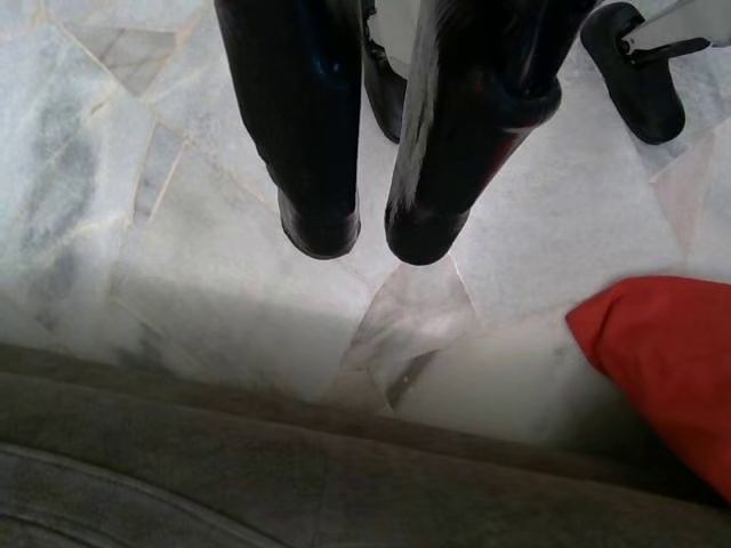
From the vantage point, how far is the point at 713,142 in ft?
1.98

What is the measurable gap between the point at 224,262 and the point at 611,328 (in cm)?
51.7

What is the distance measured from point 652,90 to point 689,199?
0.512ft

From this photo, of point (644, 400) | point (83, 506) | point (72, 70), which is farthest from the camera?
point (72, 70)

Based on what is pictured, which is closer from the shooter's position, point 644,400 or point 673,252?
point 644,400

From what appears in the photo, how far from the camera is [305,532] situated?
0.865ft

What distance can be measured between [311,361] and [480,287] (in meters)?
0.26

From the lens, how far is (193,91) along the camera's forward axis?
1.936ft

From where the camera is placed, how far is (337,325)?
2.056 ft

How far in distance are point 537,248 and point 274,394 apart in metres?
0.42

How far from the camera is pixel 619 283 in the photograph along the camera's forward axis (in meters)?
0.60

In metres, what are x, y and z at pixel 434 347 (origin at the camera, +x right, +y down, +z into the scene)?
(0.091, 0.107, 0.630)

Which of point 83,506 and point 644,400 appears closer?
point 83,506

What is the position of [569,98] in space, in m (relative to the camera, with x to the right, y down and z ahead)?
(0.266, -0.229, 0.597)

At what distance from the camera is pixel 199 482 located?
280 millimetres

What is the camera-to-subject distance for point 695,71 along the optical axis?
23.48 inches

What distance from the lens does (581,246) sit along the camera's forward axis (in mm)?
614

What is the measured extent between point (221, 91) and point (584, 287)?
555mm

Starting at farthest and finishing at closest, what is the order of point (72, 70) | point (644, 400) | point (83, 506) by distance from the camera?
point (72, 70) > point (644, 400) > point (83, 506)

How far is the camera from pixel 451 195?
0.233 ft

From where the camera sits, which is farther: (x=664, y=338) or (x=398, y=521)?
(x=664, y=338)

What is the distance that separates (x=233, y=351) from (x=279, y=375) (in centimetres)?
7.2

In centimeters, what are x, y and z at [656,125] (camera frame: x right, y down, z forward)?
(37.1, -18.9, 57.9)
